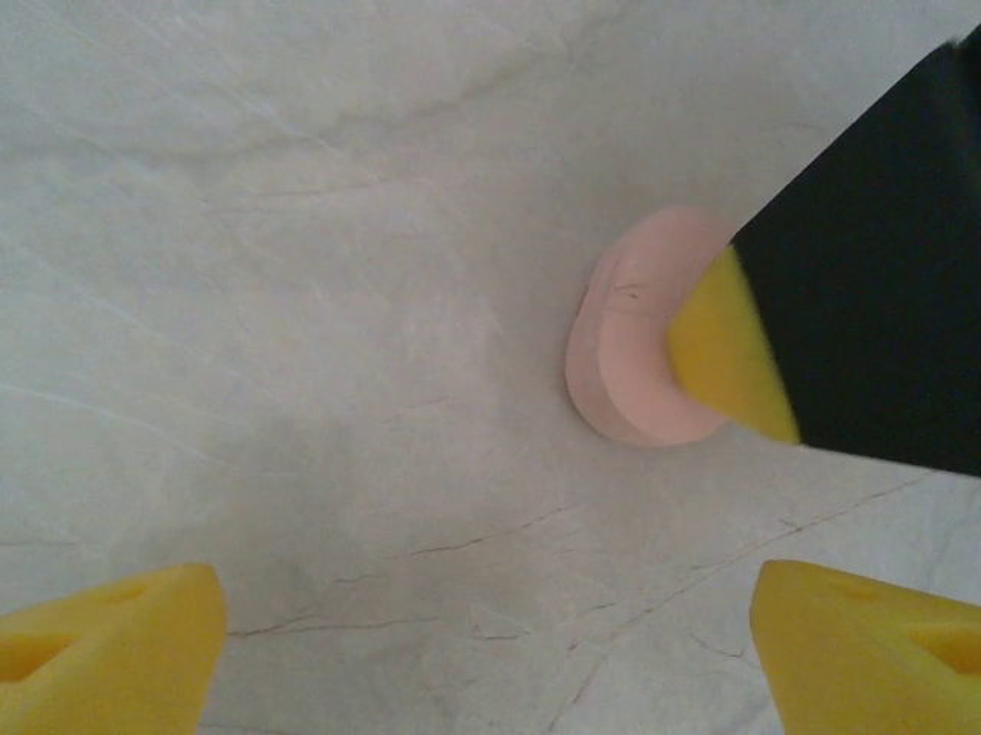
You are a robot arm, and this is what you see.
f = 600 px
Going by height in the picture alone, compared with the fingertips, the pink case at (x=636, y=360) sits higher.
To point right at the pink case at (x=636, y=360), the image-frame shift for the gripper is up.
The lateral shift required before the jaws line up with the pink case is 3 cm right.
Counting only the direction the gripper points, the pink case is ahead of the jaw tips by 5 cm.
